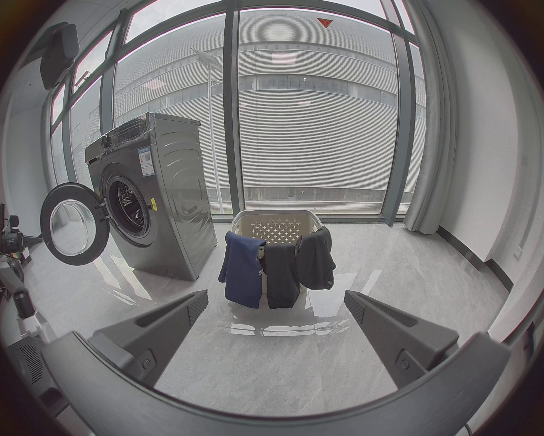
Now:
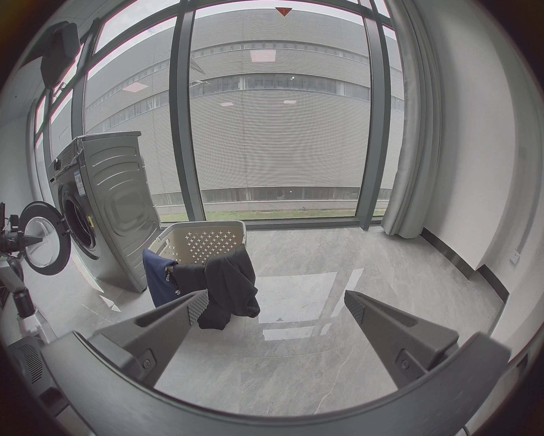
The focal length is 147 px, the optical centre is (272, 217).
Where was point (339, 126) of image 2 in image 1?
[372, 133]
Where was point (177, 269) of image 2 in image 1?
[268, 248]
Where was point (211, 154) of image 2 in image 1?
[258, 150]
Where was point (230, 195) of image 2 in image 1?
[272, 190]
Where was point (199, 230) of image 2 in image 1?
[265, 217]
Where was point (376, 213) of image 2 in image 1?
[399, 211]
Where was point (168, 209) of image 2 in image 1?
hidden
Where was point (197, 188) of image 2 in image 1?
[241, 184]
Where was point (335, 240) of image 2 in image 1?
[367, 233]
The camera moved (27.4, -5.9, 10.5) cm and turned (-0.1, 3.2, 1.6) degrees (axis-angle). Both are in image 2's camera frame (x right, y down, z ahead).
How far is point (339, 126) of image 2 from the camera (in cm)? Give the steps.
In image 1: (372, 133)
Lens distortion: too large to triangulate
Depth by eye ≈ 96.6 cm
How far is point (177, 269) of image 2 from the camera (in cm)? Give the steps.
In image 1: (268, 248)
Lens distortion: too large to triangulate
Depth by eye ≈ 41.7 cm
